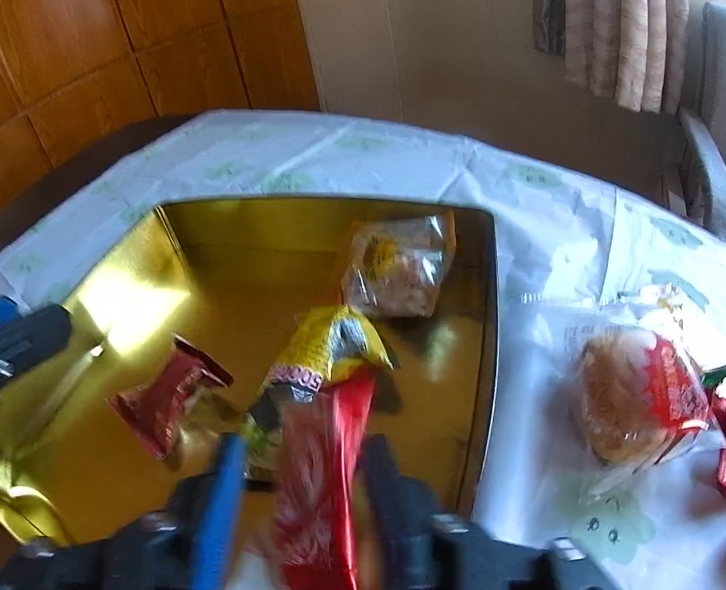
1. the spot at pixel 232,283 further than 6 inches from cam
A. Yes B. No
A. Yes
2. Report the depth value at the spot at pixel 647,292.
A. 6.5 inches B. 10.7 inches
B. 10.7 inches
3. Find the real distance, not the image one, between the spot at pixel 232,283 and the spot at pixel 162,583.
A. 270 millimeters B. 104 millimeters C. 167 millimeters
A. 270 millimeters
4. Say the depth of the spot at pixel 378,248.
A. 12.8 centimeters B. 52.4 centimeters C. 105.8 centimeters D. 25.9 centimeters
D. 25.9 centimeters
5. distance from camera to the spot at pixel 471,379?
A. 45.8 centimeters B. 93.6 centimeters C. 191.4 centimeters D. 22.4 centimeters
D. 22.4 centimeters
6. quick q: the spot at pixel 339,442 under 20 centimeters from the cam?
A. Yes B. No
A. Yes
